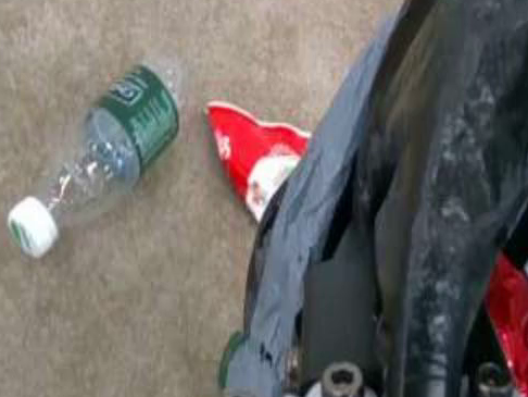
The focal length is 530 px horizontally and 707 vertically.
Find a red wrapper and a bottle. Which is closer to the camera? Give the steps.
Red wrapper: pixel (258, 162), depth ≈ 52.3 cm
Bottle: pixel (100, 159), depth ≈ 42.9 cm
Compare the depths: 42.9 < 52.3
Closer: bottle
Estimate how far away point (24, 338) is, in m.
0.40
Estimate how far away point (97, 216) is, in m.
0.45
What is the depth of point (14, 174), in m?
0.43
